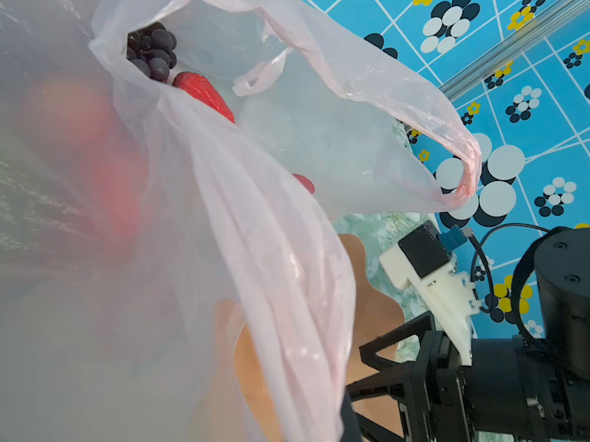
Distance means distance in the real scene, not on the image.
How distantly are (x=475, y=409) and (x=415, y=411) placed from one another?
0.144 ft

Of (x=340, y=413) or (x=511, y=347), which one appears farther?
(x=511, y=347)

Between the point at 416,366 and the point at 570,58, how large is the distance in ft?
2.56

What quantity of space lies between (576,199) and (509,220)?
0.410 feet

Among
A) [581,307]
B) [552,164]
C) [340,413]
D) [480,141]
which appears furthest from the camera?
[480,141]

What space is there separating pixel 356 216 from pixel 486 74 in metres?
0.54

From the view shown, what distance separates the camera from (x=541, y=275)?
175mm

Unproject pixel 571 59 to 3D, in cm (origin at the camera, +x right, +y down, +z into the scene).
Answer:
(59.3, -32.3, 63.2)

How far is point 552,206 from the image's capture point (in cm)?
63.7

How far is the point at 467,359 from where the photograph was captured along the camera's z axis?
0.23 meters

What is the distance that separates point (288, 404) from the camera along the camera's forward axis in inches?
3.04

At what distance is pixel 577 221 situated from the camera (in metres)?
0.60

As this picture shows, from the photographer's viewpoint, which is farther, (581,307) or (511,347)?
(511,347)

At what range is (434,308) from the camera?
9.46 inches

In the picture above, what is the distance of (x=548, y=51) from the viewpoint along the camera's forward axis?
664 millimetres

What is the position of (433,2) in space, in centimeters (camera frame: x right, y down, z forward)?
(27.6, -40.8, 60.4)

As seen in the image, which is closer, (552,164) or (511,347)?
(511,347)

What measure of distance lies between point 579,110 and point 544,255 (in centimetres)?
66.4

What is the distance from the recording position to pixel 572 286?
159 mm

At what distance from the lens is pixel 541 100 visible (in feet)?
2.19

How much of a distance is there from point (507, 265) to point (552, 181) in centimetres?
19.0

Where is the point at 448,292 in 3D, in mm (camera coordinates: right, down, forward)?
(116, 49, 240)

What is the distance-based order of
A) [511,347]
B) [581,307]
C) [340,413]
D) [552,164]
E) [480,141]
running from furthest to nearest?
[480,141] → [552,164] → [511,347] → [581,307] → [340,413]
